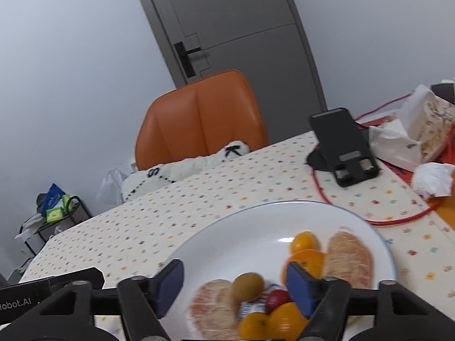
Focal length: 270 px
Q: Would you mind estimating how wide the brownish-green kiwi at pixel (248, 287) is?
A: 1.1 inches.
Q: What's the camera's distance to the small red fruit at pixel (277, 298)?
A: 7.5 inches.
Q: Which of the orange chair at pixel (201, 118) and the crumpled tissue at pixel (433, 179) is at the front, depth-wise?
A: The crumpled tissue.
